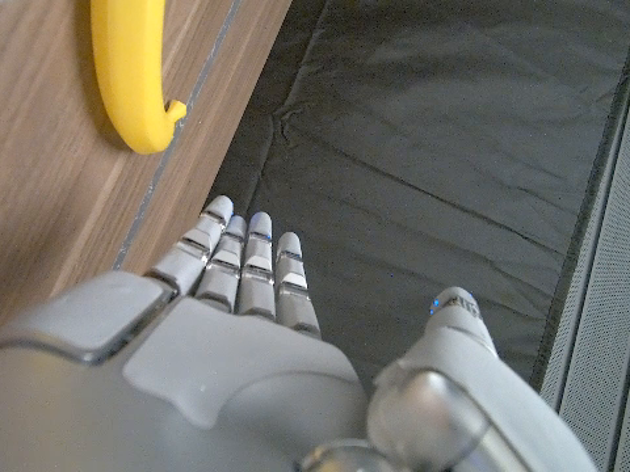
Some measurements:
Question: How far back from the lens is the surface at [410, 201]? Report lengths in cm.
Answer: Around 68.3 cm

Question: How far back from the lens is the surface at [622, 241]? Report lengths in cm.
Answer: Around 129.4 cm

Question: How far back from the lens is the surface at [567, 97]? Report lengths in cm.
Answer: Around 79.9 cm

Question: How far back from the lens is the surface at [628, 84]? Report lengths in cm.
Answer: Around 84.6 cm

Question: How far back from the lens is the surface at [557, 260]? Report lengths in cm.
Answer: Around 76.5 cm

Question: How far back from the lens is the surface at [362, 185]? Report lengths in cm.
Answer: Around 65.9 cm

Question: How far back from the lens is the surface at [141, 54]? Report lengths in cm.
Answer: Around 16.3 cm

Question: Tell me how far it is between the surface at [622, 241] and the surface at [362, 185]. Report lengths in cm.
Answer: Around 128.8 cm

